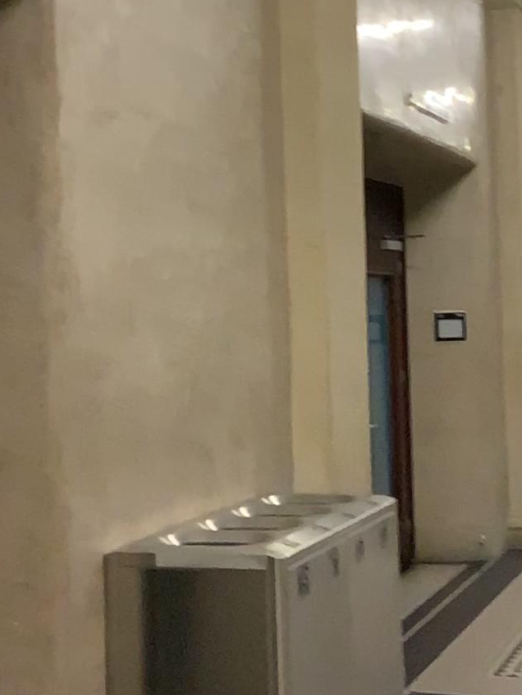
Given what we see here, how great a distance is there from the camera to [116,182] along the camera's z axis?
4.17m

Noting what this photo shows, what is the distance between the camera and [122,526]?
167 inches

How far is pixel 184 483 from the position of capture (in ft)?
15.2

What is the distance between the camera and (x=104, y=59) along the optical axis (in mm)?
4114

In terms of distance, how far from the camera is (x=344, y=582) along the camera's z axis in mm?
4469

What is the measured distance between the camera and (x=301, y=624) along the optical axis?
401cm

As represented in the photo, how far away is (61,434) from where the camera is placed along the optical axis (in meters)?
3.95

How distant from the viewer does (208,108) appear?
15.9 ft
